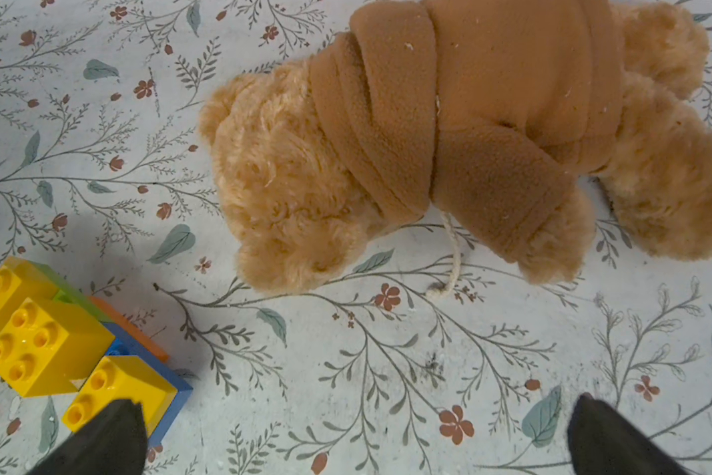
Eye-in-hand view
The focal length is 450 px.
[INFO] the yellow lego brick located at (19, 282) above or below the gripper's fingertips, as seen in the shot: above
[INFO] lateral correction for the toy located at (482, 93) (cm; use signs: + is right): 6
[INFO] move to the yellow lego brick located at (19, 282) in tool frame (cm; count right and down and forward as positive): [-18, 7, 13]
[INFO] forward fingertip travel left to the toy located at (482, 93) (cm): 14
